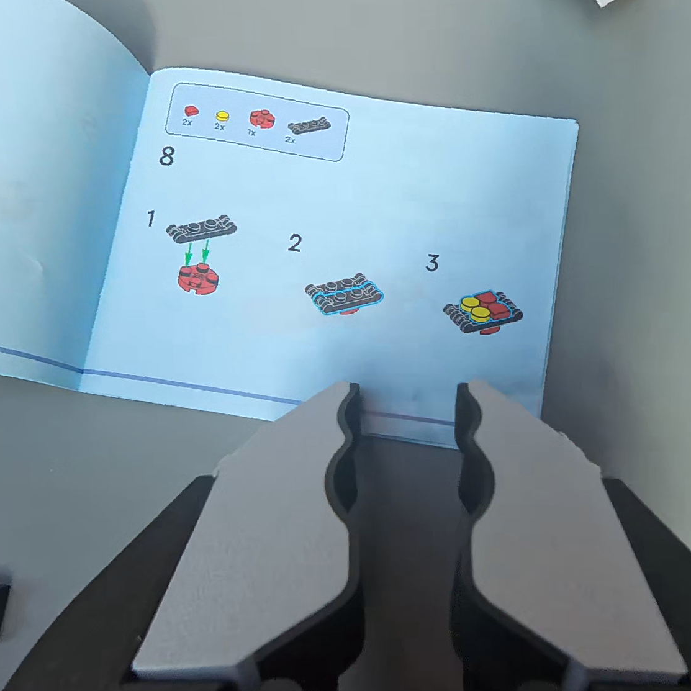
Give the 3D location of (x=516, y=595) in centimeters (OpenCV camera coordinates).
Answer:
(2.4, 3.6, 6.4)

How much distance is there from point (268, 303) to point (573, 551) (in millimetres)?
113

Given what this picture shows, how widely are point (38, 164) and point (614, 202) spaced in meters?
0.163

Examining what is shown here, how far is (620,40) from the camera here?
166 mm

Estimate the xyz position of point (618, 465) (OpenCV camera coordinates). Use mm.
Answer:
(79, 34, 130)

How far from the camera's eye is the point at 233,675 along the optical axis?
5.8cm

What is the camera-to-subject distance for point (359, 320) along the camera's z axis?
153mm

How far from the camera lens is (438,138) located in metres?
0.165

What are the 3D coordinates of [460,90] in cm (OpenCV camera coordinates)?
(3.8, -7.8, 16.9)

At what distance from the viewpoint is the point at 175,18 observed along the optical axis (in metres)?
0.190

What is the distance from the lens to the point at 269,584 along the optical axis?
7.0 centimetres

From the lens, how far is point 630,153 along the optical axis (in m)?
0.155

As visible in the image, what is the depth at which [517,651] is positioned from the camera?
0.192 ft

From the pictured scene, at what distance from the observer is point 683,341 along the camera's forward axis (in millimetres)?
137

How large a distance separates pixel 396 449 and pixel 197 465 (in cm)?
5.8
